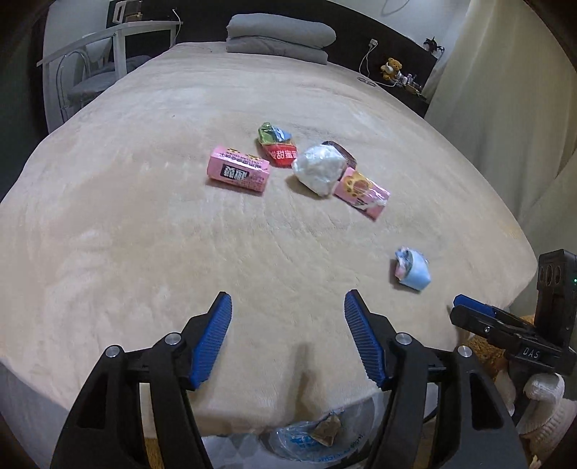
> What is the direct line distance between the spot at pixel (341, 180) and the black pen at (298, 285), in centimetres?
There isn't a black pen in this view.
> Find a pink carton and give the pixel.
(238, 170)
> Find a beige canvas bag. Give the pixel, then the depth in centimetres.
The camera can't see the beige canvas bag from here.
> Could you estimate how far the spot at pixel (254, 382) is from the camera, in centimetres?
Around 13.4cm
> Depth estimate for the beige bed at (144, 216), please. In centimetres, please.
Around 17.7cm
